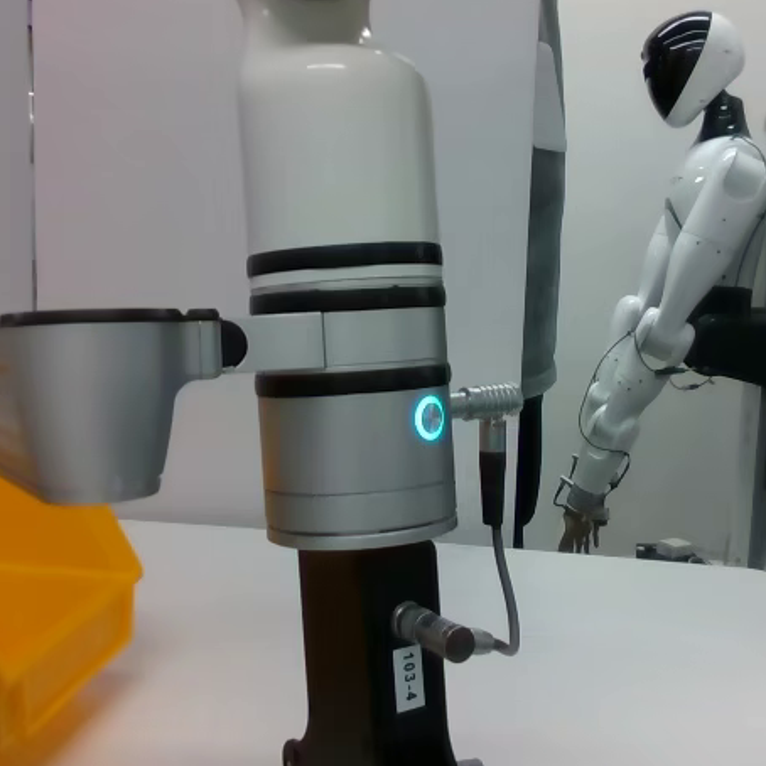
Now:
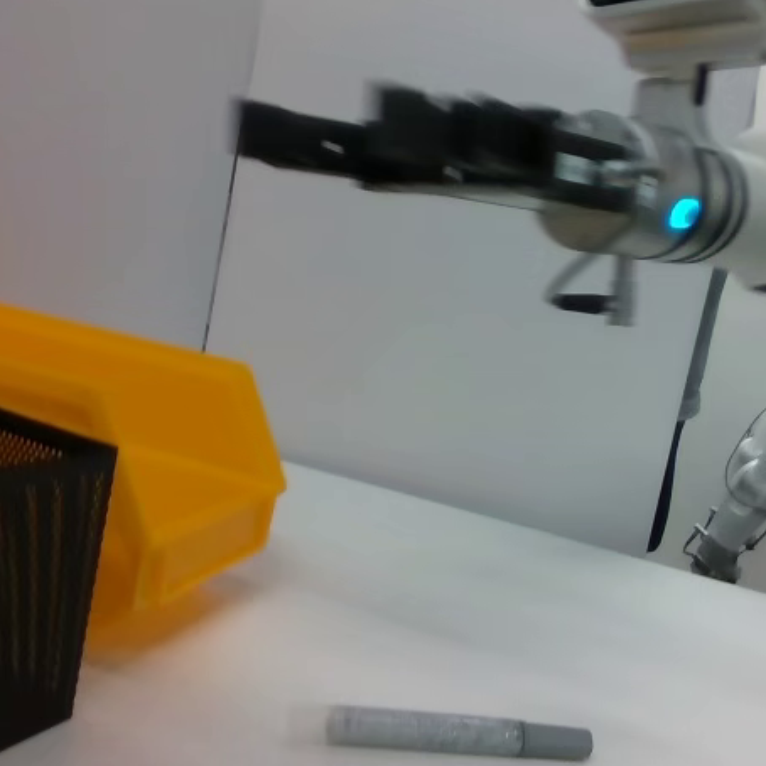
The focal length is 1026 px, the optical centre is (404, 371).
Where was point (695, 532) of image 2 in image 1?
[562, 483]
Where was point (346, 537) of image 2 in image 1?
[217, 594]
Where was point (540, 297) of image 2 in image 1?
hidden
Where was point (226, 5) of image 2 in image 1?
out of view
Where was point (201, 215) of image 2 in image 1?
[6, 285]
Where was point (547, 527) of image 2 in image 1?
hidden
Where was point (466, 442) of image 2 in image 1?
hidden
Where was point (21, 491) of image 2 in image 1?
out of view
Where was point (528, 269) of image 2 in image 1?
hidden
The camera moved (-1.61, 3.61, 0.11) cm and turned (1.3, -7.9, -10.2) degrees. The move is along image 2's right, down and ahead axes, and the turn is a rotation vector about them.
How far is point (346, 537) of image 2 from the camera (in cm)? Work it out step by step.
Match in image 1: (217, 594)
Lens distortion: small
Corrected for the turn = (217, 594) rotated by (-1.3, 7.9, 10.2) degrees = (321, 590)
Disparity in y = 590 − 537 = 53 px
Pixels from centre = 590 − 371 = 219 px
Depth = (focal length × move down − pixels from centre × move ahead) ÷ disparity = (1026 × 3.61 − 219 × 0.11) ÷ 53 = (3703.86 − 24.09) ÷ 53 = 3679.77 ÷ 53 = 69.4 cm
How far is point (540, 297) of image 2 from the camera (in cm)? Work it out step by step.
Match in image 1: hidden, so can't triangulate
Depth by eye ≈ 82.4 cm
